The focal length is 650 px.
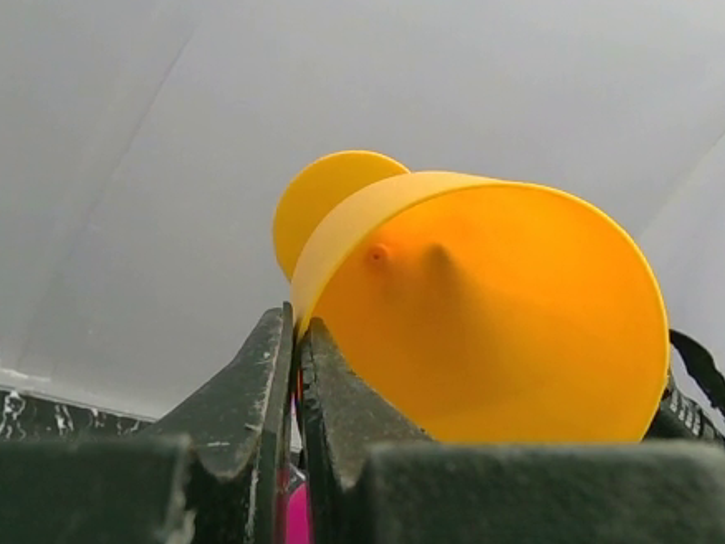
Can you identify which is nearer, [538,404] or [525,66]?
[538,404]

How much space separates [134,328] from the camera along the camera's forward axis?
0.844 metres

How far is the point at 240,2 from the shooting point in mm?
691

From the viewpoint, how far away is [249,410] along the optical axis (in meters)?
0.090

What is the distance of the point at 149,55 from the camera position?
68.2cm

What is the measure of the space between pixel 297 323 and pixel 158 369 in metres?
0.810

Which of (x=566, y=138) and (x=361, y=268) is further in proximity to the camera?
(x=566, y=138)

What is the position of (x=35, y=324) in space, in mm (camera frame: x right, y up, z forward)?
(-411, -67, 783)

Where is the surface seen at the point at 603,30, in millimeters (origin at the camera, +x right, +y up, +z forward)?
(316, 318, 867)

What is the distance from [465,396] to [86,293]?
0.708 m

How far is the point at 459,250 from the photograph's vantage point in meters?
0.194

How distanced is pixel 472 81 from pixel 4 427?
0.715 meters

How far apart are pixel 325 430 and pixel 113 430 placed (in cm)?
83.3

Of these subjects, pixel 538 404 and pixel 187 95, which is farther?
pixel 187 95

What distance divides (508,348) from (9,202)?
679 mm

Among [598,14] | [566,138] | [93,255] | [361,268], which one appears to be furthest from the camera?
[566,138]

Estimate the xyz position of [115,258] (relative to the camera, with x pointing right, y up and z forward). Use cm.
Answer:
(-30.9, 1.6, 78.5)

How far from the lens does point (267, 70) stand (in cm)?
74.2

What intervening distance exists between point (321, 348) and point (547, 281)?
82mm

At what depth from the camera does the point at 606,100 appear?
0.926 metres

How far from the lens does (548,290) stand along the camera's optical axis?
180mm

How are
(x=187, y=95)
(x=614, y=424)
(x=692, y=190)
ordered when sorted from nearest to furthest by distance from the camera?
(x=614, y=424)
(x=187, y=95)
(x=692, y=190)

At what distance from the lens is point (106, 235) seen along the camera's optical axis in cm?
76.6
